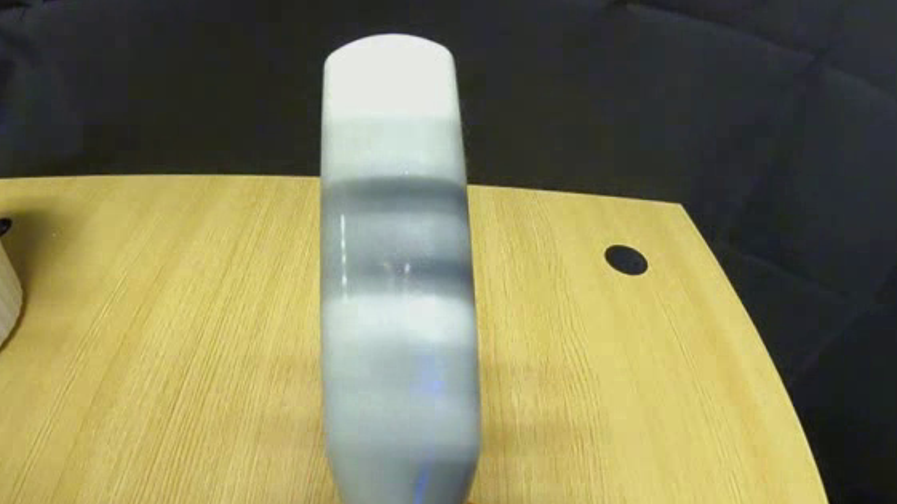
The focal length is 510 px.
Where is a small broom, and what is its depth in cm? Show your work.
Pixel: (395, 284)
Edge pixels: (325, 434), (480, 428)
Size in pixels = √((480 - 325)² + (434 - 428)²) = 155 px
True size ≈ 3.5 cm
Distance = focal length · true size / size in pixels = 510 · 3.5 / 155 = 11.5 cm
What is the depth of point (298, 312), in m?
0.459
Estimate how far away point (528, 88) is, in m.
0.544
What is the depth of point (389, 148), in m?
0.119
